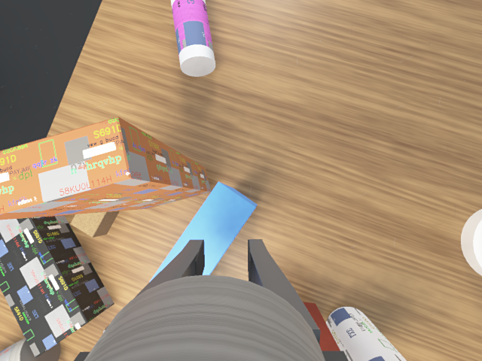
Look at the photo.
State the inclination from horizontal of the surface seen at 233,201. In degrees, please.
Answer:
0 deg
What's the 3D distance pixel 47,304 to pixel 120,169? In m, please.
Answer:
0.263 meters
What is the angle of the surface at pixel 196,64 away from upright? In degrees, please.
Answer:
0 deg
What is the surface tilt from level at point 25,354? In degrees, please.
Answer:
90 deg
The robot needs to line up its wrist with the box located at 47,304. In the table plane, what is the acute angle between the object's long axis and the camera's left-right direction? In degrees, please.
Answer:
56 deg
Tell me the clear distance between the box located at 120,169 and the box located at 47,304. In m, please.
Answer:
0.103 meters
